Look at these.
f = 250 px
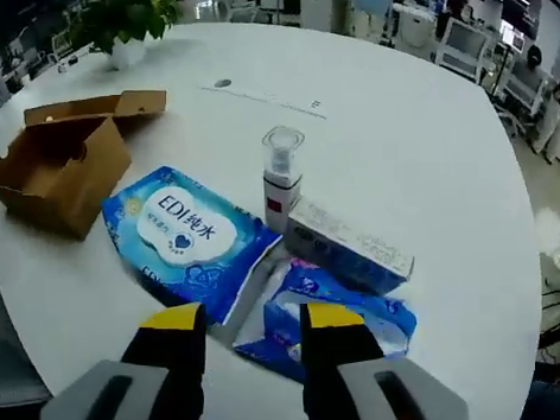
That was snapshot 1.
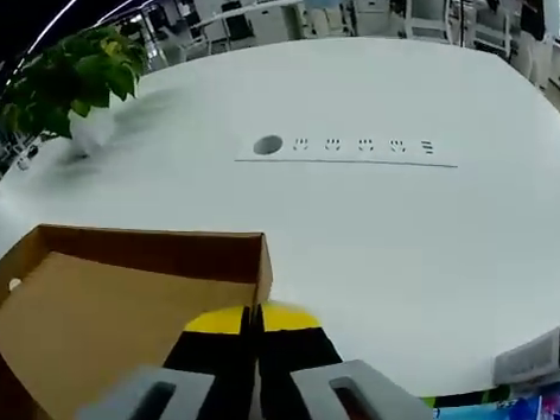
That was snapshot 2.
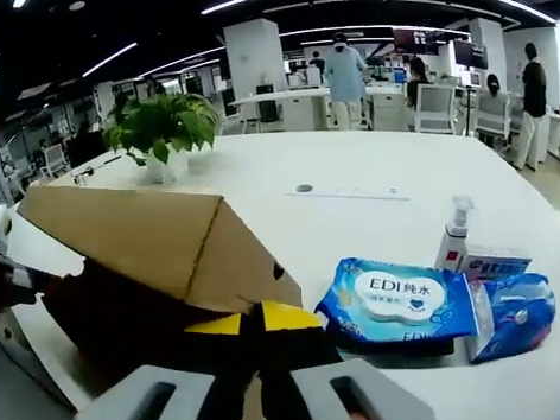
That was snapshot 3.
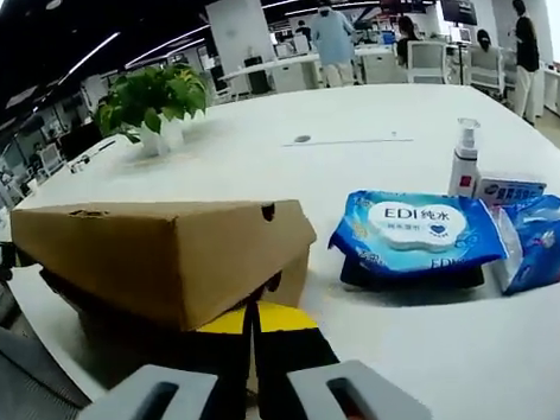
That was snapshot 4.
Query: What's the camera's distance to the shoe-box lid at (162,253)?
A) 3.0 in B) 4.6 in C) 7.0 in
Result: A
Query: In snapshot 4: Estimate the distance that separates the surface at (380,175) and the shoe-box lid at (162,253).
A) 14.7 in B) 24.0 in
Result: A
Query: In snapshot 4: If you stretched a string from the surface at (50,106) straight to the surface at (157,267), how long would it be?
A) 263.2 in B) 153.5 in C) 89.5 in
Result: A
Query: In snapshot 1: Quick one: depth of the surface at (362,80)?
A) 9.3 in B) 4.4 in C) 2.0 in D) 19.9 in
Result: D
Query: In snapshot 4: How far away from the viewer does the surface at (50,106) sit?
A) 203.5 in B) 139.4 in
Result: B
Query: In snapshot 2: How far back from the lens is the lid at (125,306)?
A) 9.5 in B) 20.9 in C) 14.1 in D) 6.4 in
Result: D
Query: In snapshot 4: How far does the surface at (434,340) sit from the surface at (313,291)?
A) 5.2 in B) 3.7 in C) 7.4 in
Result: A
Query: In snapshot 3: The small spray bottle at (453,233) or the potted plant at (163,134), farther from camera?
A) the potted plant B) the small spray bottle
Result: A
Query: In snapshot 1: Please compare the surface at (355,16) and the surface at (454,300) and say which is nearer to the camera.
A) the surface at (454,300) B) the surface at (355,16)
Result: A
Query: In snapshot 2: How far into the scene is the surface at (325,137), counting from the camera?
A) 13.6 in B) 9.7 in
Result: A
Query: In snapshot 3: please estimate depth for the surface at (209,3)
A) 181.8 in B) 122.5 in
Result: B
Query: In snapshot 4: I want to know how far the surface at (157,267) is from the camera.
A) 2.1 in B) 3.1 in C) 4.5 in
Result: B
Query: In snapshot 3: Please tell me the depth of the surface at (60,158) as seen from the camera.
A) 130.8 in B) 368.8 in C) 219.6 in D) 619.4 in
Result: A
